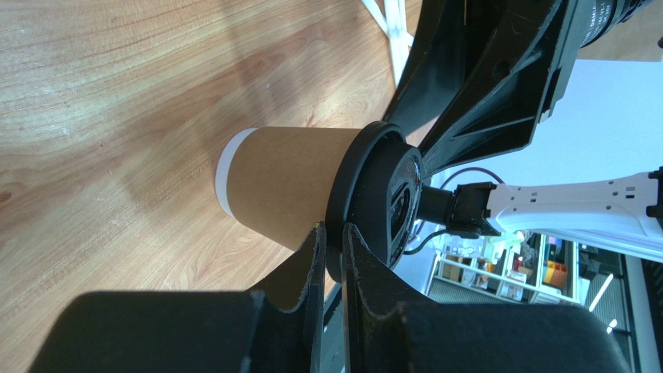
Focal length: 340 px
(1) Could you tell me how far apart pixel (587, 204) and pixel (621, 312) really are?
[A] 462.7 cm
[B] 299.2 cm
[C] 193.5 cm
[D] 125.1 cm
Solution: A
(2) For this image, is the camera closer to pixel (24, 333) or not, when compared with pixel (587, 204)?
[A] No
[B] Yes
Solution: B
(3) Pixel (465, 288) — depth?
[A] 429.7 cm
[B] 115.8 cm
[C] 223.1 cm
[D] 827.5 cm
Solution: A
(4) Which is closer to where the photo was taken from, pixel (362, 266) or pixel (621, 312)?
[A] pixel (362, 266)
[B] pixel (621, 312)
Solution: A
(5) Kindly provide the distance between pixel (215, 133) and pixel (362, 266).
[A] 8.7 cm
[B] 13.3 cm
Solution: B
(6) Between pixel (631, 44) and pixel (215, 133), which is nearer the lens?
[A] pixel (215, 133)
[B] pixel (631, 44)
Solution: A
(7) What is the Euclidean distance between pixel (465, 288) and pixel (24, 333)?
[A] 323.0 cm
[B] 222.4 cm
[C] 469.0 cm
Solution: C
